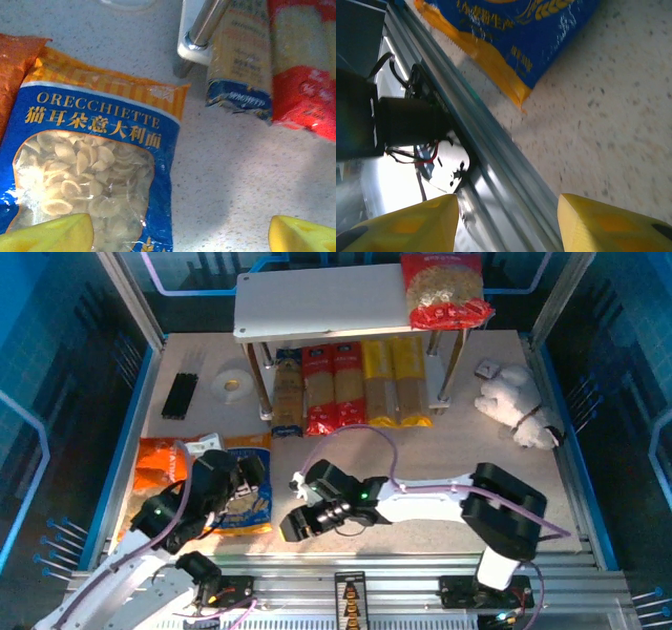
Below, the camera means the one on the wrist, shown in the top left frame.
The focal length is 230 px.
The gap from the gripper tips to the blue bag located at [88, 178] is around 14.2 cm.
